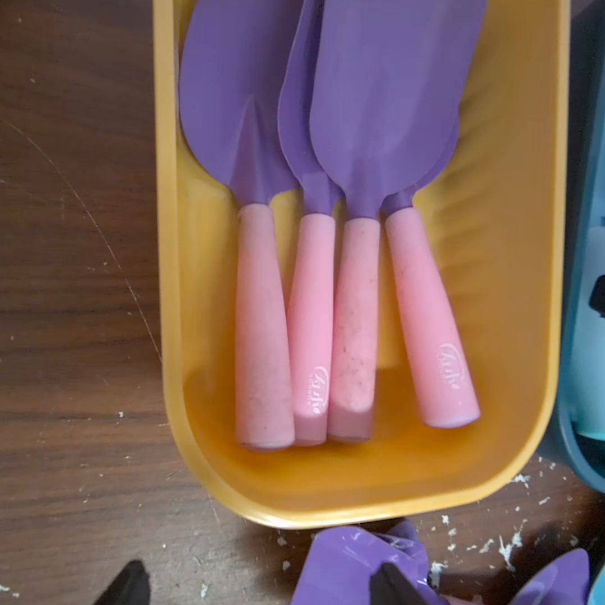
If you numbered the purple-bladed shovel near (242, 24) and the purple shovel near (396, 40) from right to left, which would get number 1: the purple shovel near (396, 40) or the purple-bladed shovel near (242, 24)?

the purple shovel

If the purple shovel near (396, 40) and the purple-bladed shovel near (242, 24) were packed into a tray keeping their left-to-right order from the photo, which end would the purple-bladed shovel near (242, 24) go in, left or right?

left

Where should a text box go to avoid covering the yellow box near (493, 204), right or left?

left

Pushing the yellow box near (493, 204) leftward: does that bring it nearer the image centre?

yes

